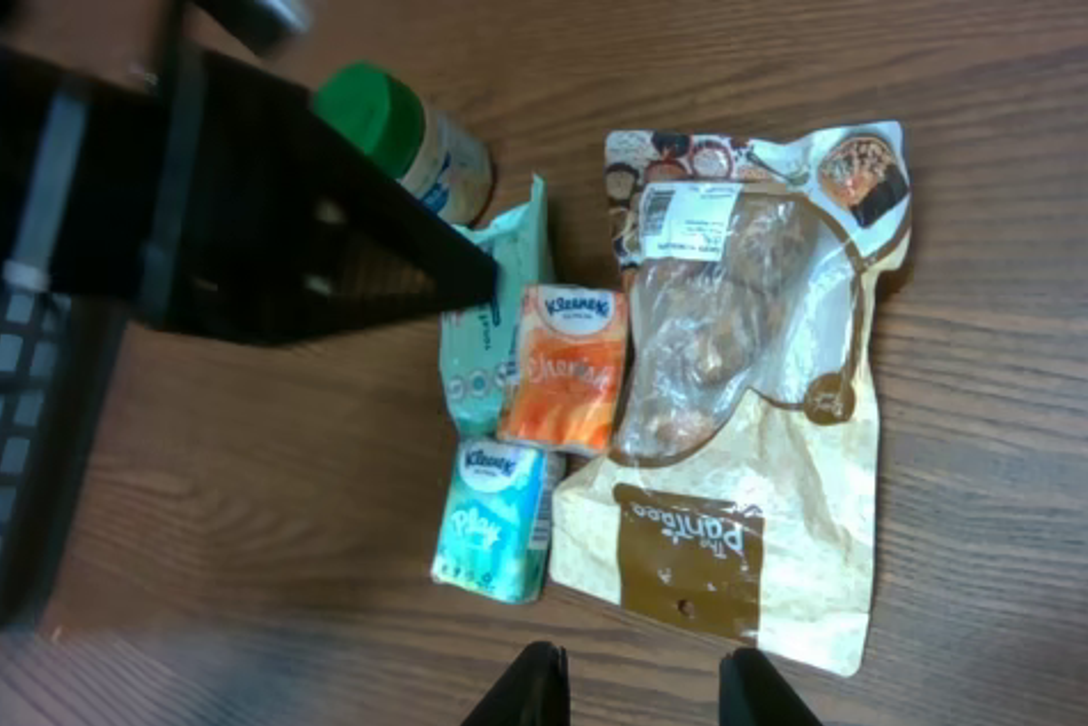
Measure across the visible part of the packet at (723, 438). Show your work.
True size ~ 21.6 cm
Edge pixels: (704, 630), (755, 140)
Size in the image = sqrt((755 - 704)**2 + (630 - 140)**2) = 493 px
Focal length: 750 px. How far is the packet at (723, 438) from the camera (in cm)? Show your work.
Depth = focal length * true size / size in the image = 750 * 21.6 / 493 = 32.9 cm
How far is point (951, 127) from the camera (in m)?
0.32
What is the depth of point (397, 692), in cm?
40.3
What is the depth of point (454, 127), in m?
0.41
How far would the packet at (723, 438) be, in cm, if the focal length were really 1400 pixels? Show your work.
Depth = focal length * true size / size in the image = 1400 * 21.6 / 493 = 61.3 cm
